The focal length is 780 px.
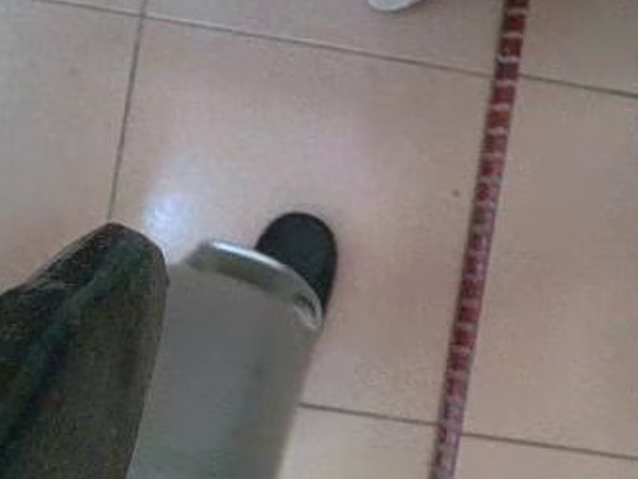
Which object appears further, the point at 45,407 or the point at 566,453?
the point at 566,453

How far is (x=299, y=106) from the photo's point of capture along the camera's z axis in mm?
648

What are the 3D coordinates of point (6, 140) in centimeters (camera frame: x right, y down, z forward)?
(-25.8, -8.2, 64.7)

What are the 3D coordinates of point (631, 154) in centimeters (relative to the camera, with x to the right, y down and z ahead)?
(26.9, -7.3, 64.8)

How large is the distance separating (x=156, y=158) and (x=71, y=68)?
10.1 centimetres

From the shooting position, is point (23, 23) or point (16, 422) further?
point (23, 23)

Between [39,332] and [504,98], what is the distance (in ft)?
2.031

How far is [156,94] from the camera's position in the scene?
65.1 centimetres

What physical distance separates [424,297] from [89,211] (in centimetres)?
29.1

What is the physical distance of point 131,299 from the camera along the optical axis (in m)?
0.088

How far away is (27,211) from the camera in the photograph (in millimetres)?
651

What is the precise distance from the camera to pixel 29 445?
0.207ft

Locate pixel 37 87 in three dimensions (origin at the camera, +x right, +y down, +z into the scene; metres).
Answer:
(-0.233, -0.126, 0.645)

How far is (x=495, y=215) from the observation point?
65.6 cm

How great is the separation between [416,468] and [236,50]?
0.391 meters

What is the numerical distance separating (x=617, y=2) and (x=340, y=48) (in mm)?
241

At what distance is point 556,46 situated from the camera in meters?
0.646

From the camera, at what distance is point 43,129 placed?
2.124 ft

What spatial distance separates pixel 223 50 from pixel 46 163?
17.4 cm

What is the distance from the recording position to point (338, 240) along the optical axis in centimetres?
65.4

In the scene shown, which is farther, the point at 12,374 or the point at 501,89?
the point at 501,89
